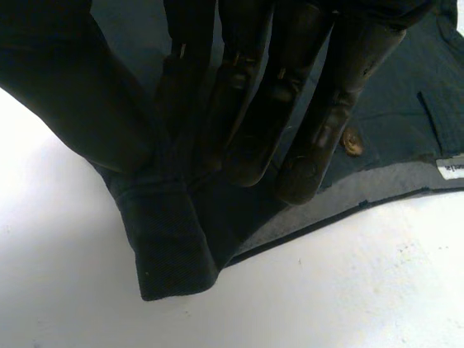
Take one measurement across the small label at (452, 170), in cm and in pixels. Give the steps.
Physical size ≈ 1.6 cm
Edges: (450, 158), (454, 179)
Size in the image = sqrt((454 - 450)^2 + (179 - 158)^2) = 21 px
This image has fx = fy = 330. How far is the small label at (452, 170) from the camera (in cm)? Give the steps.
Depth = focal length * physical size / size in the image = 330 * 1.6 / 21 = 25.1 cm
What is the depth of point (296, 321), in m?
0.162
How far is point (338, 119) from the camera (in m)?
0.113
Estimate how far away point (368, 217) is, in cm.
20.6
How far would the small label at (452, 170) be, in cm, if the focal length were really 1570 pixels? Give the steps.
Depth = focal length * physical size / size in the image = 1570 * 1.6 / 21 = 119.6 cm
